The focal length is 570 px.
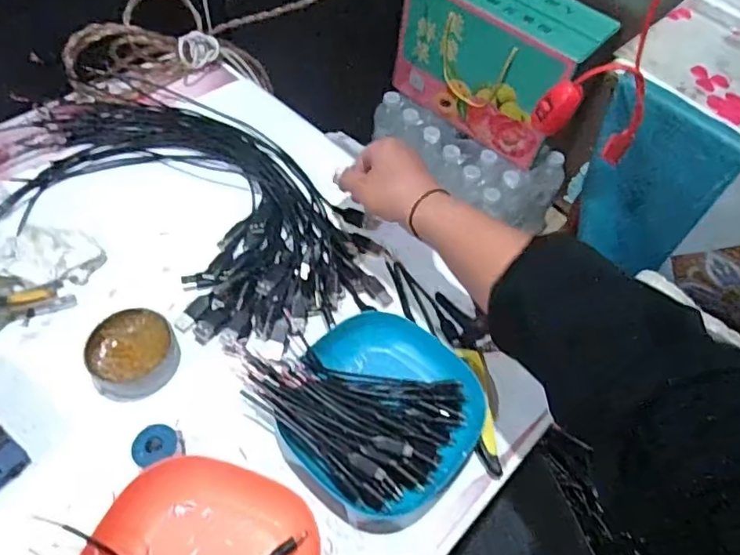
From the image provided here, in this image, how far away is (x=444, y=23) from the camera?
3.016ft

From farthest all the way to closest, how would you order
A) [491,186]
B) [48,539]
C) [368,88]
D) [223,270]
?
[368,88], [491,186], [223,270], [48,539]

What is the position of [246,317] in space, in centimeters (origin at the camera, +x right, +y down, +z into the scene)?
(-10.2, 3.2, 48.5)

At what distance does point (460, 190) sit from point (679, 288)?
0.395 m

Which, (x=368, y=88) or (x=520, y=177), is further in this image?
(x=368, y=88)

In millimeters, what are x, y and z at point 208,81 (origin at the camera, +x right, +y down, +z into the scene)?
(-188, -229, 662)

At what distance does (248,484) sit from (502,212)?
724 mm

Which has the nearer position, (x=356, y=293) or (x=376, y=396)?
(x=376, y=396)

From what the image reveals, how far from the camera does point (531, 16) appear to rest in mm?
854

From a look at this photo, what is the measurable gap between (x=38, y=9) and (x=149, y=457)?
18.47 inches

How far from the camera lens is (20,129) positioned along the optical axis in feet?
1.925

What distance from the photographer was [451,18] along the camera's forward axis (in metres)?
0.901

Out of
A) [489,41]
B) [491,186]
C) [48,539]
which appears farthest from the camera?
[491,186]

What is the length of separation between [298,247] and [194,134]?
19.3 centimetres

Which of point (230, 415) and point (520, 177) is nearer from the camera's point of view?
point (230, 415)

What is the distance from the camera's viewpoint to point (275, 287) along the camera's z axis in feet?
1.634

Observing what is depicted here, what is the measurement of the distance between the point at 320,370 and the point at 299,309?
70mm

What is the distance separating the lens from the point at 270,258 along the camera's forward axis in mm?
514

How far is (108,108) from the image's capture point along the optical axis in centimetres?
61.3

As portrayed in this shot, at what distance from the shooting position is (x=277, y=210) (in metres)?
0.549

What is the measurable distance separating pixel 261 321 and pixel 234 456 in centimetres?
10.8

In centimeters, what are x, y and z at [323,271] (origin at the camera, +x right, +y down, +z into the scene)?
(-4.1, -0.6, 51.1)

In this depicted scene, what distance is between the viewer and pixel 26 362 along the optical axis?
0.465 meters
